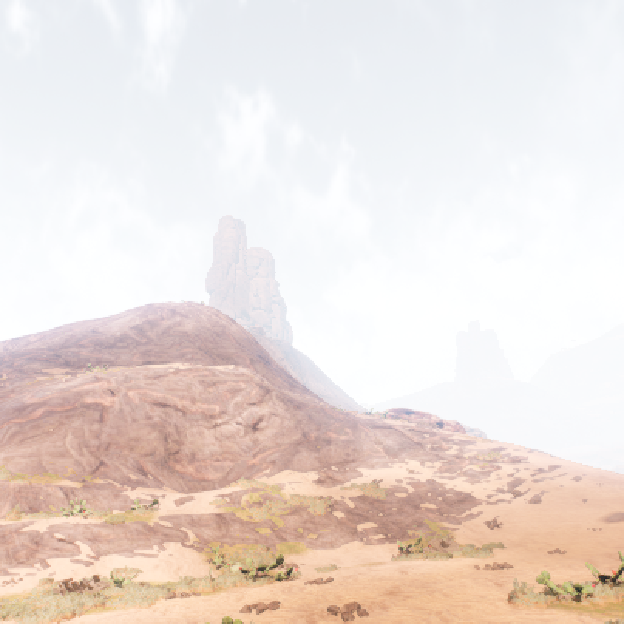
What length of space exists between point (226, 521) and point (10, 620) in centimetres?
793

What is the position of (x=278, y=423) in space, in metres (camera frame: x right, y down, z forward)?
(-1.84, 6.33, 26.60)

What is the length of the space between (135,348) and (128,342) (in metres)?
1.37

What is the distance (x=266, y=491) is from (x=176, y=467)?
5.93 m

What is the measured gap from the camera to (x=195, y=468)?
2284 cm

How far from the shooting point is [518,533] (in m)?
15.5

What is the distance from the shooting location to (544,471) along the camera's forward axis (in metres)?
21.5

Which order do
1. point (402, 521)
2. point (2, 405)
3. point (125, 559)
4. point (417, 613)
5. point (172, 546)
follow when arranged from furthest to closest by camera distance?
1. point (2, 405)
2. point (402, 521)
3. point (172, 546)
4. point (125, 559)
5. point (417, 613)

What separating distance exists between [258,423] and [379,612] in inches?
769

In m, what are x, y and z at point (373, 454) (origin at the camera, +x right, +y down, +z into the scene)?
(3.01, 7.24, 23.80)

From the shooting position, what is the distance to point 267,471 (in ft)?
73.9

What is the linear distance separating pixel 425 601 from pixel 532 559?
18.2 feet

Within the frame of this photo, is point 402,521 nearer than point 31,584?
No

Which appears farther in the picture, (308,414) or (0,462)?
(308,414)

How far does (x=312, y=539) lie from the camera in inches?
611

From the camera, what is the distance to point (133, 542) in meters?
13.9

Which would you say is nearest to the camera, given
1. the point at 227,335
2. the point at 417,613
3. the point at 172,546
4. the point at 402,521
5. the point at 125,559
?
the point at 417,613

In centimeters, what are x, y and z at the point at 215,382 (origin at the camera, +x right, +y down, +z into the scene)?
(-553, 422, 2801)

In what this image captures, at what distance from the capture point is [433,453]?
81.4 ft

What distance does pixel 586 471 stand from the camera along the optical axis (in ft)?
70.2

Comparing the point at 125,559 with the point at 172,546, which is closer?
the point at 125,559

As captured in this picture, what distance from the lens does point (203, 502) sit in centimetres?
1733

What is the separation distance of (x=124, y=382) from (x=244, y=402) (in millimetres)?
6484
